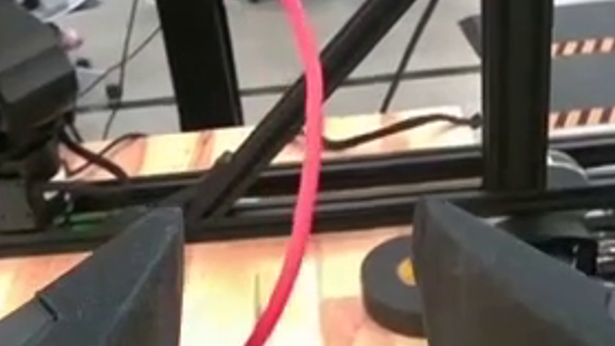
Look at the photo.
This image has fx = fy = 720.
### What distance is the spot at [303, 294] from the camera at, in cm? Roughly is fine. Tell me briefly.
Depth: 47 centimetres.

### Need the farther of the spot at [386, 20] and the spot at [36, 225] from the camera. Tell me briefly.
Looks like the spot at [36, 225].

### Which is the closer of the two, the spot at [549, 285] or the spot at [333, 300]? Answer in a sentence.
The spot at [549, 285] is nearer.

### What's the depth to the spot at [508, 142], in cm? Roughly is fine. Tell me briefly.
About 49 centimetres.

